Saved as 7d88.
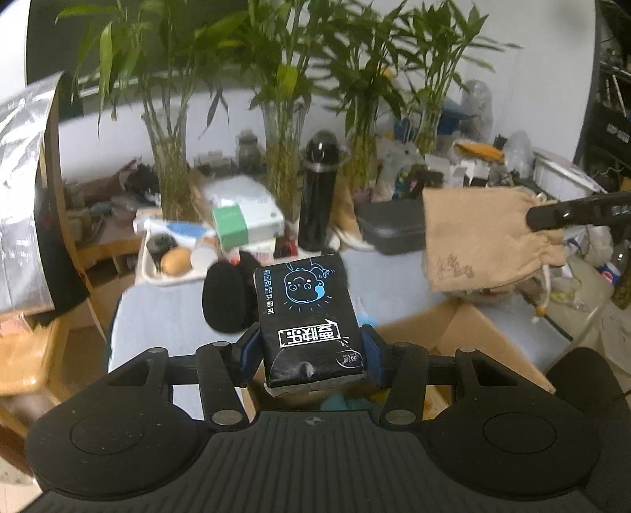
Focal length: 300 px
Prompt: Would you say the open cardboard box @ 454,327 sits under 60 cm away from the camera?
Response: Yes

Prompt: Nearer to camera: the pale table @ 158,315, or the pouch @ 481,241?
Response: The pouch

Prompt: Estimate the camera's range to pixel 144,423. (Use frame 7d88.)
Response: 5.1 cm

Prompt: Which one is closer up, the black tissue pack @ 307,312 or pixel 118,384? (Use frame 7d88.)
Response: Pixel 118,384

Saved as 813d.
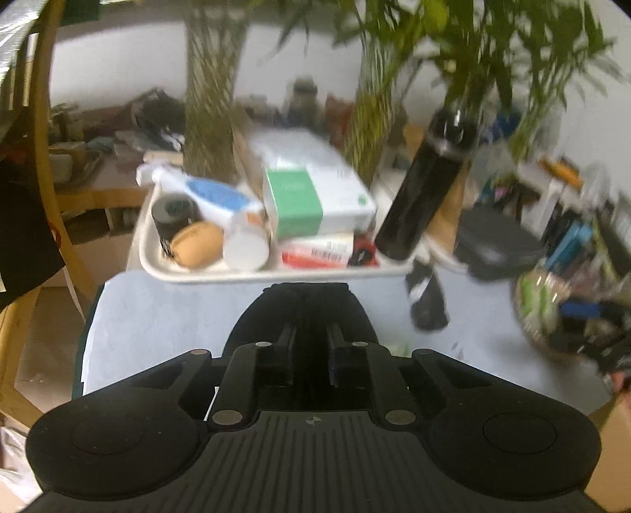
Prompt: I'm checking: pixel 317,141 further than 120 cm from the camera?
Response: No

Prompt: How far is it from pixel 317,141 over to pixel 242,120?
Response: 13.5 cm

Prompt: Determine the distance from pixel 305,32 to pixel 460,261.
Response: 79.9 cm

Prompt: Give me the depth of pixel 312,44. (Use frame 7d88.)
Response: 49.6 cm

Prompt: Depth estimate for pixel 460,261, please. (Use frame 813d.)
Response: 46.3 cm

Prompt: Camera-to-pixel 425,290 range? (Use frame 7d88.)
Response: 56.8 cm

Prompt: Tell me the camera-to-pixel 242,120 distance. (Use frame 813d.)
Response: 44.0 cm

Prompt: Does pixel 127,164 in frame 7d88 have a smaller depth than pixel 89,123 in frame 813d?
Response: No

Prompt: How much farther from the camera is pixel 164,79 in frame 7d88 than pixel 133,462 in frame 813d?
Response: 39.8 cm

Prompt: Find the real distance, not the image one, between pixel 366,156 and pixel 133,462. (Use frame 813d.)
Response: 49.0 cm

